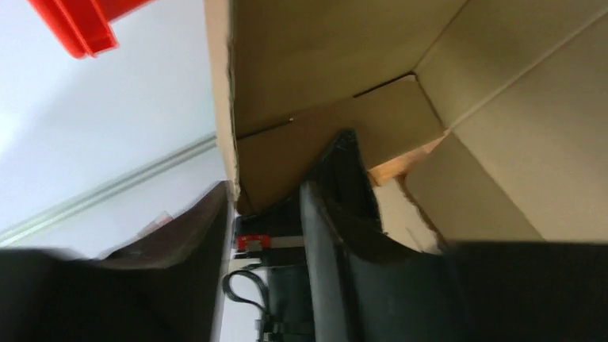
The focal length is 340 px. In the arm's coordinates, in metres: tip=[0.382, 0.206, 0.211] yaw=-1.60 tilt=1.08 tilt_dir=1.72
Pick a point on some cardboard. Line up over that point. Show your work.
Cardboard: pixel (487, 26)
Going straight down, the gripper lands at: (549, 41)
Gap right in the picture ≈ -0.037 m
Gap up in the picture ≈ -0.017 m, ignoring height (the point only appears above the landing spot because of the viewpoint)
Picture right, in the arm's axes = (cos(yaw), sin(yaw)) = (cos(-1.60), sin(-1.60)) = (-0.029, -1.000)
Picture up, in the arm's axes = (-sin(yaw), cos(yaw)) = (1.000, -0.029)
Move = gap right × picture right + gap up × picture up = -0.037 × (-0.029, -1.000) + (-0.017) × (1.000, -0.029) = (-0.016, 0.037) m
Goal = tip + move = (0.382, 0.206) + (-0.016, 0.037) = (0.366, 0.243) m
Distance to move = √((-0.016)² + 0.037²) = 0.040 m
Lined up before moving (within 0.02 m)? 0.040 ≥ 0.02, so no
